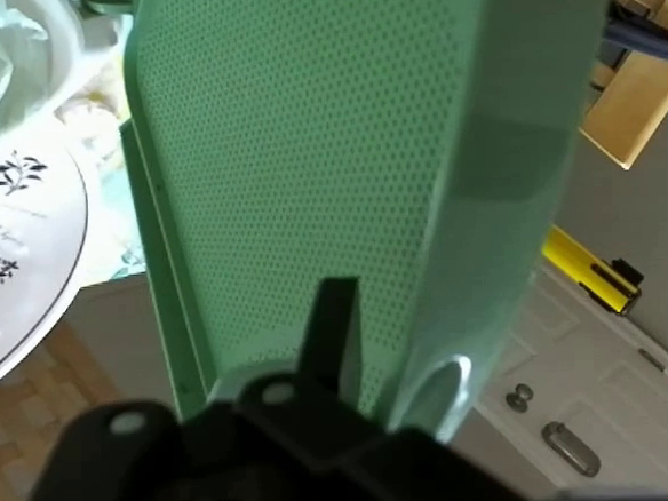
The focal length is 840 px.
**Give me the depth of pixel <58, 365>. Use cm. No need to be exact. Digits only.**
114

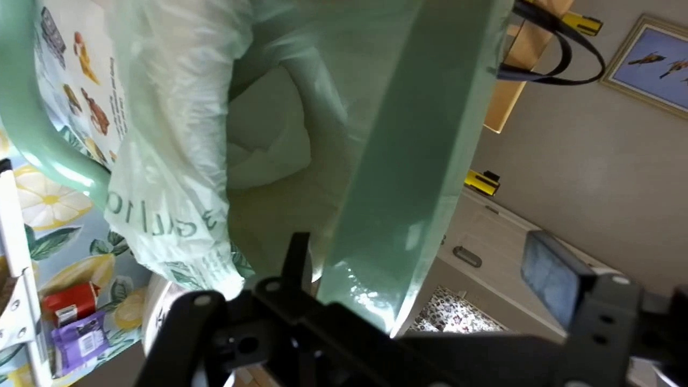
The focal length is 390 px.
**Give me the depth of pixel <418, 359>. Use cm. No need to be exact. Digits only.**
8

